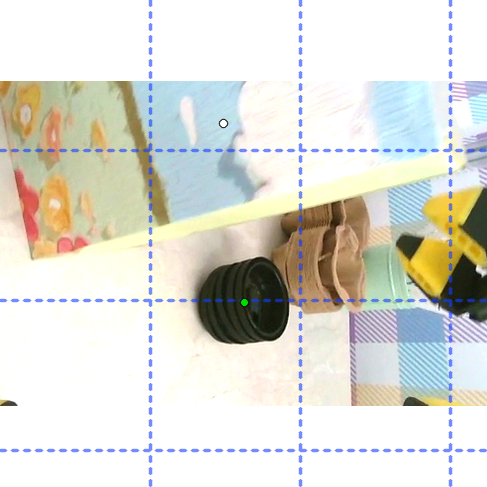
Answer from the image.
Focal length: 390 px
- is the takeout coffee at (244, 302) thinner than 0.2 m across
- yes
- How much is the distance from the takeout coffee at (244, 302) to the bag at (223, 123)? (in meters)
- about 0.245 m
